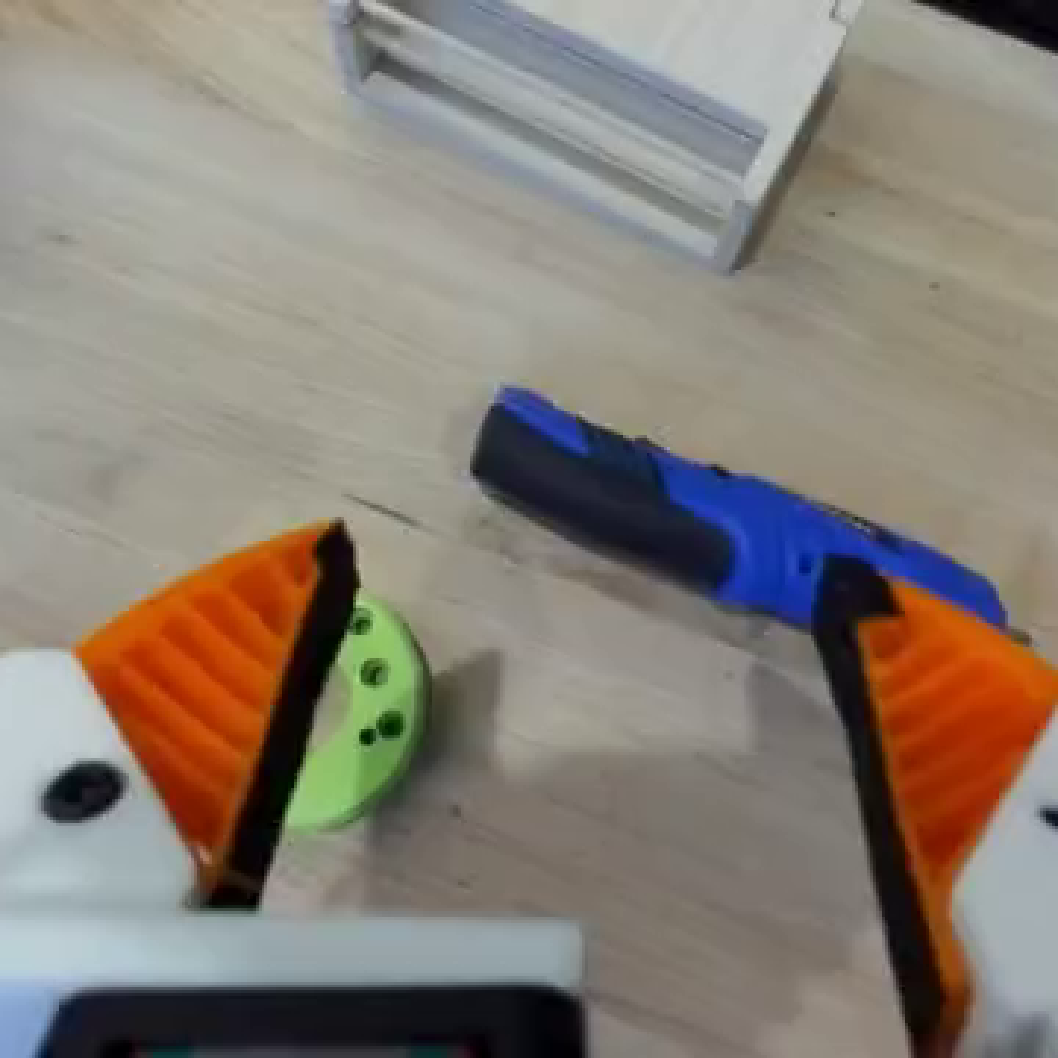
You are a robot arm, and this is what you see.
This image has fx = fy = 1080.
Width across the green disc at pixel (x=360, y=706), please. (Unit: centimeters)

3.1 cm

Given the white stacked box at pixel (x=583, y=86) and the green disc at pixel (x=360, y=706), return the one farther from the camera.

the white stacked box

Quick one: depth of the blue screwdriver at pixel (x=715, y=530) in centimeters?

36.9 cm

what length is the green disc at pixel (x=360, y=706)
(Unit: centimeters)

7.2 cm

